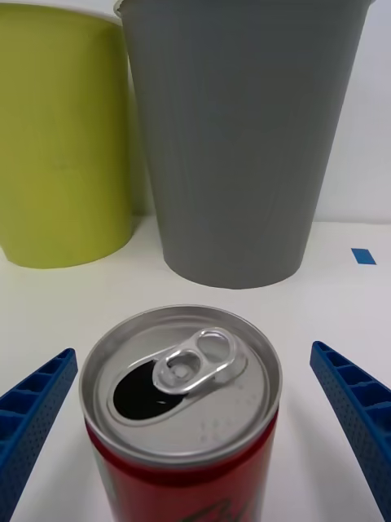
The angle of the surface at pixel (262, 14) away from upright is 11°.
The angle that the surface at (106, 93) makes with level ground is 81°.
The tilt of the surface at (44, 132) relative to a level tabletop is 82°.
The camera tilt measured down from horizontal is 28°.
